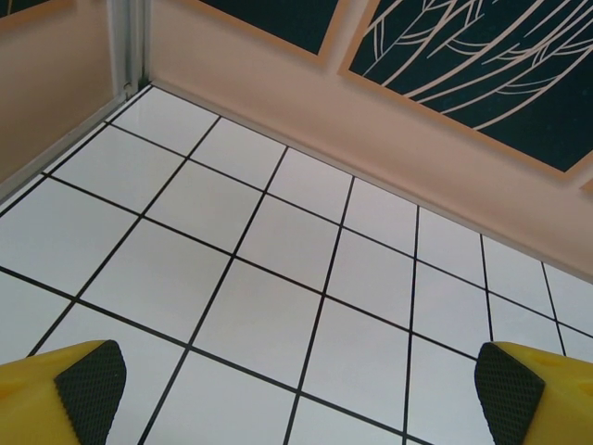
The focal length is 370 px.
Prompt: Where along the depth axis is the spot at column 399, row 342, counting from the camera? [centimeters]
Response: Around 36.8 cm.

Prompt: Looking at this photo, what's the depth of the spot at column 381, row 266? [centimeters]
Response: Around 42.3 cm.

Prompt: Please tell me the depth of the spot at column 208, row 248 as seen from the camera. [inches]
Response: Around 14.4 in.

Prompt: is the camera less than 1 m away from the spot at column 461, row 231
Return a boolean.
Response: True

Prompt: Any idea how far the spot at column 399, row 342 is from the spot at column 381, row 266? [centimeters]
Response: Around 8.9 cm.

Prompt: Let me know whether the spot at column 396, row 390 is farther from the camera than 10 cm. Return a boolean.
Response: True

